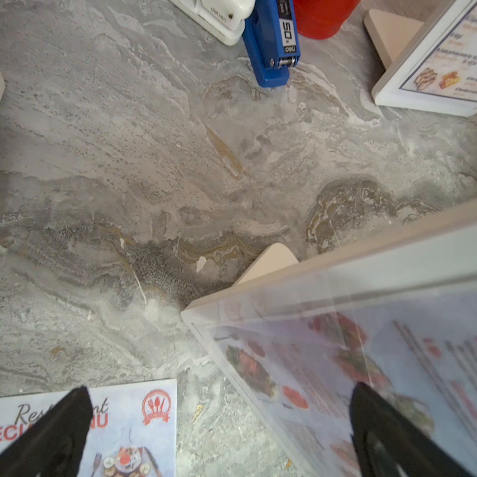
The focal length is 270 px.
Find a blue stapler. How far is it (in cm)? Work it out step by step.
Pixel: (269, 35)
Edge pixels: (245, 46), (297, 39)
Apparent size = √((297 − 245)² + (46 − 39)²) = 52 px
Actual size ≈ 4.7 cm
Distance = focal length × actual size / apparent size = 270 × 4.7 / 52 = 24.4 cm
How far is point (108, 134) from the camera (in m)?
0.20
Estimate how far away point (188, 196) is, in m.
0.22
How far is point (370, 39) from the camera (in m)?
0.30
